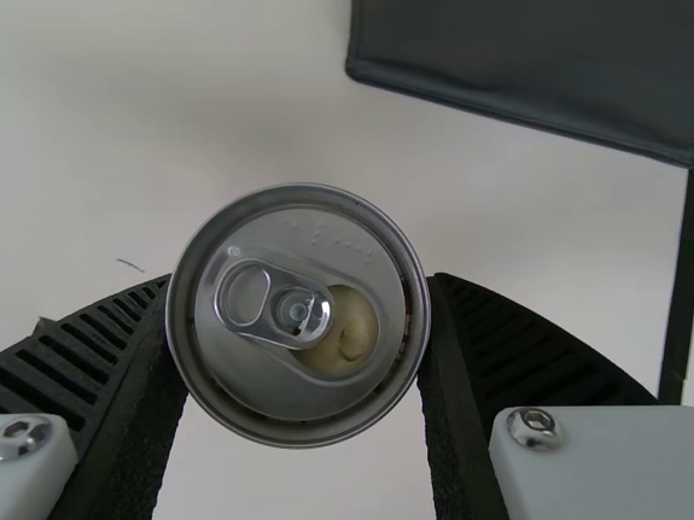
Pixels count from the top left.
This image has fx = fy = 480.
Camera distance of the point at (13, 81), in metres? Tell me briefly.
Depth: 0.388 metres.
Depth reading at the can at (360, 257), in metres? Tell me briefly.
Its depth is about 0.101 metres.
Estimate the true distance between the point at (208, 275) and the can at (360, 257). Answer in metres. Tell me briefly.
Estimated: 0.032 metres.
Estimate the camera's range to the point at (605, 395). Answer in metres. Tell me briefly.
0.076 metres or so.
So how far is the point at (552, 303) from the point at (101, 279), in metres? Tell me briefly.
Best guess: 0.342 metres.
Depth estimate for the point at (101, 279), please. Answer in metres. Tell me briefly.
I'd say 0.357 metres.
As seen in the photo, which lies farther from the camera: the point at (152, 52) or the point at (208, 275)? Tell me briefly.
The point at (152, 52), I'd say.
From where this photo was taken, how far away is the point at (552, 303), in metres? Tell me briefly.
Looks like 0.358 metres.
